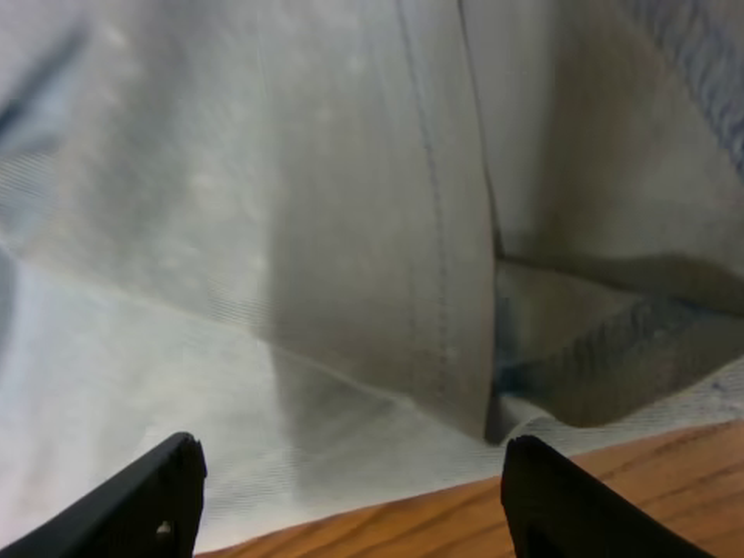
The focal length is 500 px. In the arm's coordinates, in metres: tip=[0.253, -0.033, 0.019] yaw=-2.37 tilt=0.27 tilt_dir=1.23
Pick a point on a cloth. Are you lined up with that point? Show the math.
Cloth: pixel (347, 234)
Going straight down, the gripper lands at: (380, 367)
Offset right in the picture ≈ -0.008 m
Offset up in the picture ≈ 0.033 m
Picture right, in the arm's axes = (cos(yaw), sin(yaw)) = (cos(-2.37), sin(-2.37)) = (-0.717, -0.697)
Picture up, in the arm's axes = (-sin(yaw), cos(yaw)) = (0.697, -0.717)
Move = offset right * picture right + offset up * picture up = -0.008 * (-0.717, -0.697) + 0.033 * (0.697, -0.717) = (0.029, -0.018) m
New position = tip + move = (0.253, -0.033) + (0.029, -0.018) = (0.282, -0.051) m
Length of the move = sqrt(0.029^2 + (-0.018)^2) = 0.034 m
Lined up (within 0.02 m)? 0.034 >= 0.02, so no
